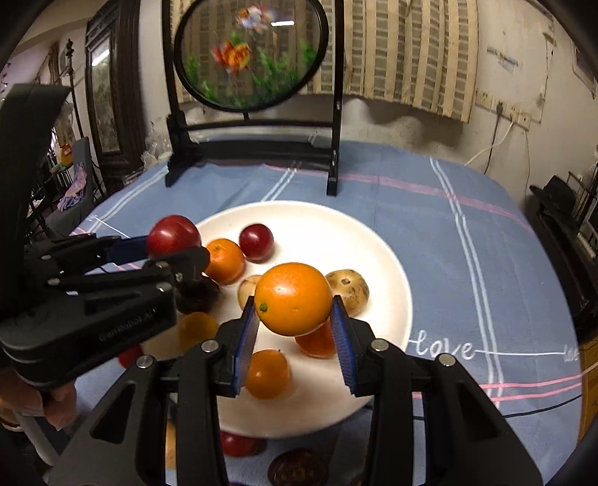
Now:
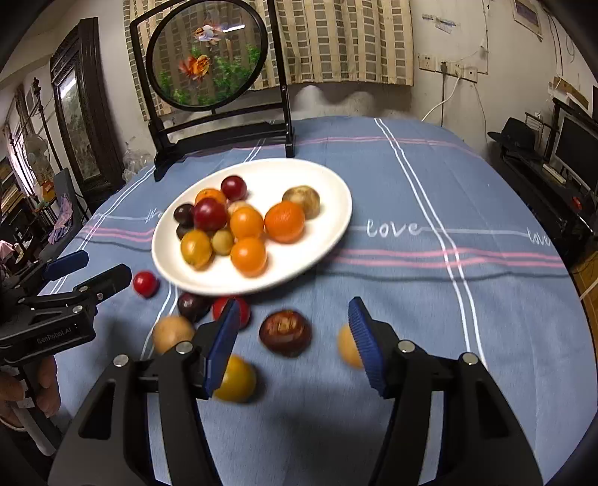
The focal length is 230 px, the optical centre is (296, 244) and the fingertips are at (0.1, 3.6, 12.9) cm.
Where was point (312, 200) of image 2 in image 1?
[359, 299]
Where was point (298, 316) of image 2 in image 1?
[317, 466]
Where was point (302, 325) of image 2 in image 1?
[321, 478]
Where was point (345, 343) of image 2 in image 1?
out of view
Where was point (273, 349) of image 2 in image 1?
out of view
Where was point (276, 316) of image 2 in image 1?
[291, 463]
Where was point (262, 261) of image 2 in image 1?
[282, 389]
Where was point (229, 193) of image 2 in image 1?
[249, 249]
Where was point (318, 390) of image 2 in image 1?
out of view
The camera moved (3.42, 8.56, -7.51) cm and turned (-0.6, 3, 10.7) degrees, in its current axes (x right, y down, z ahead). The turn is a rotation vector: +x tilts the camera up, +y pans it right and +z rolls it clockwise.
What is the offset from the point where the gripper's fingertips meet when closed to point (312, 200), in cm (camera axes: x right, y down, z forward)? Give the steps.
Match in image 1: (359, 299)
Lens distortion: small
Without the rotation = (359, 299) rotated by (0.6, -3, -10.7) degrees = (355, 284)
Parallax in y = 284 - 200 = 84 px
Pixels from centre = 284 - 244 = 40 px
Depth = (focal length * move down - pixels from centre * move ahead) / parallax = (230 * 8.56 - 40 * (-7.51)) / 84 = (1968.8 - (-300.4)) / 84 = 2269.2 / 84 = 27.0 cm
Right of the camera = (x - centre x) * depth / focal length = (312 - 296) * 27.0 / 230 = 1.9 cm
Down from the camera = (y - centre y) * depth / focal length = (200 - 244) * 27.0 / 230 = -5.2 cm
From the fingertips = (right, down, depth) - fingertips = (1.9, -5.2, 27.0) - (0.1, 3.6, 12.9) = (1.8, -8.8, 14.1) cm
Between the fingers? no
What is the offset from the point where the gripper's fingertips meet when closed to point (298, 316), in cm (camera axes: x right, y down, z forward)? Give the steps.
Match in image 1: (317, 466)
Lens distortion: too large to triangulate
Estimated depth ≈ 17.9 cm
Right of the camera ≈ 0.2 cm
Down from the camera ≈ 5.8 cm
From the fingertips = (right, down, depth) - fingertips = (0.2, 5.8, 17.9) - (0.1, 3.6, 12.9) = (0.1, 2.2, 5.0) cm
Between the fingers? no
